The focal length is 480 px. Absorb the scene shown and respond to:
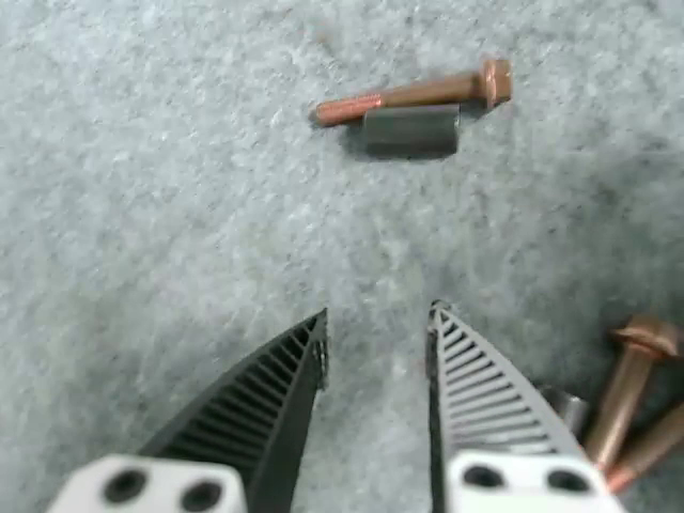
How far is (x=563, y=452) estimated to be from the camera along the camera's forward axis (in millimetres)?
80

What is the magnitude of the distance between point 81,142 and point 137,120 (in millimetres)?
30

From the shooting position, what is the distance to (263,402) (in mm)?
100

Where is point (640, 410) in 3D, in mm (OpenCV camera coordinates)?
(91, 46, 146)

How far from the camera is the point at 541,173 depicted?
0.17 m

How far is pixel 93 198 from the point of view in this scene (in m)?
0.22

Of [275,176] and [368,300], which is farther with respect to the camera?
[275,176]

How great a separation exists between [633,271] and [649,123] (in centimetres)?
5.4

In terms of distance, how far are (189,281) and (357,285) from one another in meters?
0.07

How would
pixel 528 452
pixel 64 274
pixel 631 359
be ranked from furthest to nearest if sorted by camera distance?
pixel 64 274 > pixel 631 359 > pixel 528 452

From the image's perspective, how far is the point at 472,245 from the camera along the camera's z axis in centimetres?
17.3

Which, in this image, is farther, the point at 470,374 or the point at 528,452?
the point at 470,374

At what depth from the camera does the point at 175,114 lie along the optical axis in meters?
0.22

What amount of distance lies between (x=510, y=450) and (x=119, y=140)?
213 millimetres

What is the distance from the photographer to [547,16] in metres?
0.19

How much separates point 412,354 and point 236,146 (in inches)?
4.51

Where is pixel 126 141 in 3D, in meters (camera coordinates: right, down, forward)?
(-0.099, -0.054, 0.224)

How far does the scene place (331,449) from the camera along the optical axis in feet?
0.55

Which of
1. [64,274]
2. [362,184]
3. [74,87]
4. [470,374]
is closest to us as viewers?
[470,374]

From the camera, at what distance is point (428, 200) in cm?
18.1

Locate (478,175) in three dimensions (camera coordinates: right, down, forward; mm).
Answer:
(51, -30, 179)

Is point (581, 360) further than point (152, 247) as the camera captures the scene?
No
